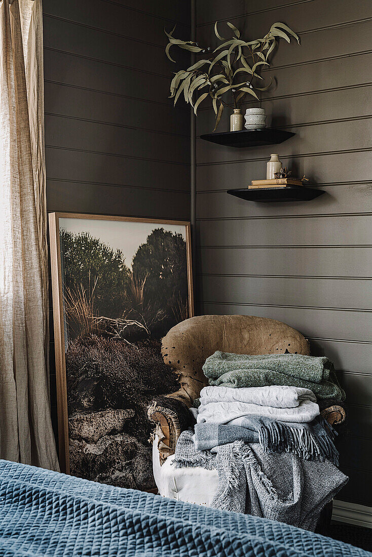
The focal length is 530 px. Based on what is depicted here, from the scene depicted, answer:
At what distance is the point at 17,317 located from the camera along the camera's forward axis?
229cm

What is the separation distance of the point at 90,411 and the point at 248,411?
0.79m

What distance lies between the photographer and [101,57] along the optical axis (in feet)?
8.78

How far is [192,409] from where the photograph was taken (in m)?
2.31

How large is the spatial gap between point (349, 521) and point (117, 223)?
1860 millimetres

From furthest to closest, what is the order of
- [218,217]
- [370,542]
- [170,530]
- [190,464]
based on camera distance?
[218,217] > [370,542] > [190,464] > [170,530]

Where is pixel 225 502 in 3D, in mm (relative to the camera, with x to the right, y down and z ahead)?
(135, 760, 1803)

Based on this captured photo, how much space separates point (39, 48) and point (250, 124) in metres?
1.05

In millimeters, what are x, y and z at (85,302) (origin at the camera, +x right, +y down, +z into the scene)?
(-476, 114, 2520)

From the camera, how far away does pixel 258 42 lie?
9.06 feet

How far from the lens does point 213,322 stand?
103 inches

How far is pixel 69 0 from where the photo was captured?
8.32 feet

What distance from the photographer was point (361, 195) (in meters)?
2.58

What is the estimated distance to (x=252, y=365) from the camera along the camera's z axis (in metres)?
2.30

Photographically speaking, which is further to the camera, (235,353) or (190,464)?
(235,353)

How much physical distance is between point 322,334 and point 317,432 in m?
0.76

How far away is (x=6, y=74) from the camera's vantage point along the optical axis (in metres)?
2.25

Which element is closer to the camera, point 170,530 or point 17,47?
point 170,530

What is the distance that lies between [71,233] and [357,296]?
4.63 feet

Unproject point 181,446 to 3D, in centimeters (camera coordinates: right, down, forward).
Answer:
(-2, 65, 204)

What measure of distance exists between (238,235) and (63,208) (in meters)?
0.98

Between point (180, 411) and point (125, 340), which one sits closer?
point (180, 411)

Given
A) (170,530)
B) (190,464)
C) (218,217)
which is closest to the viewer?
(170,530)
